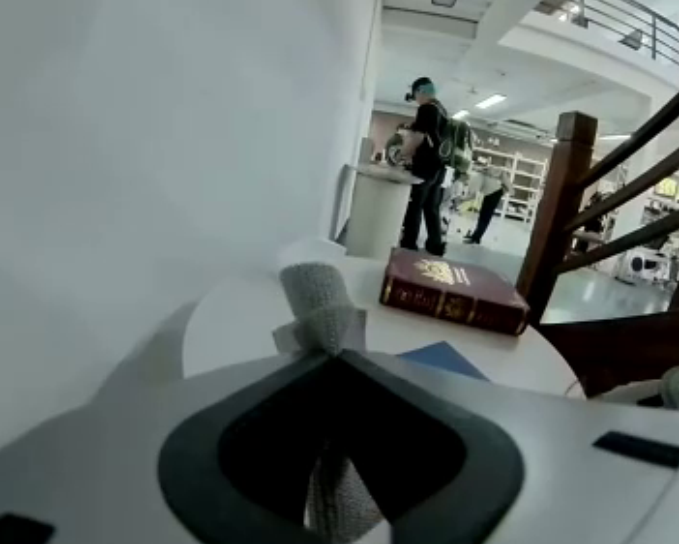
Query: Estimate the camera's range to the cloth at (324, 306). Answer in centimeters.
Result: It's roughly 11.5 centimeters from the lens.
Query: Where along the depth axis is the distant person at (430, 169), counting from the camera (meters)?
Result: About 2.281 meters from the camera.
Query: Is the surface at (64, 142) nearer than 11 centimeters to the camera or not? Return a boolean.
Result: false
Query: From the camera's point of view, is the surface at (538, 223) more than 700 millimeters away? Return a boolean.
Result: true
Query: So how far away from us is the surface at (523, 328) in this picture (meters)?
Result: It's 0.409 meters away.
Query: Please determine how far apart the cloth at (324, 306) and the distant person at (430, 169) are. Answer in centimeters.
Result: About 245.4 centimeters apart.
